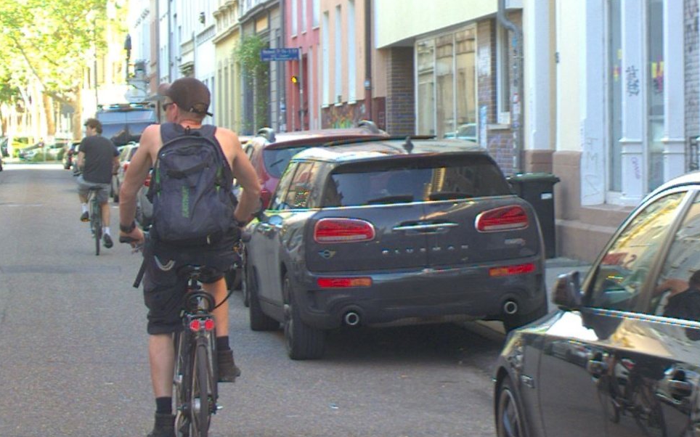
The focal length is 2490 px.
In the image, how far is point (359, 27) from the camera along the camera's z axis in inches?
1810

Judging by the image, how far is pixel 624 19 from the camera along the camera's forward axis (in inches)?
1034

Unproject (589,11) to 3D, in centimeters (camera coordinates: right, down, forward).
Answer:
(261, -223, 2712)

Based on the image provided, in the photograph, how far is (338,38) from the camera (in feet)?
167

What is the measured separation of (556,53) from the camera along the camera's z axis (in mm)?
28881

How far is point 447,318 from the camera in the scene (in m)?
16.7

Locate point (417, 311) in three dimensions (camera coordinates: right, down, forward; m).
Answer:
(0.45, 0.61, 16.54)

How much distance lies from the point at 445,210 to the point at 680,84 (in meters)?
11.4

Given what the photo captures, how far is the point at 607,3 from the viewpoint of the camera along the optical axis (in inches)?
1035

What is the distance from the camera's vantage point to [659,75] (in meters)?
24.6

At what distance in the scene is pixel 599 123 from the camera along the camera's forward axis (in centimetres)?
2664

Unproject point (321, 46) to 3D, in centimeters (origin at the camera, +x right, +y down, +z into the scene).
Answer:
(-60, -355, 5183)

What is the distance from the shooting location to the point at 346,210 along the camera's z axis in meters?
16.6
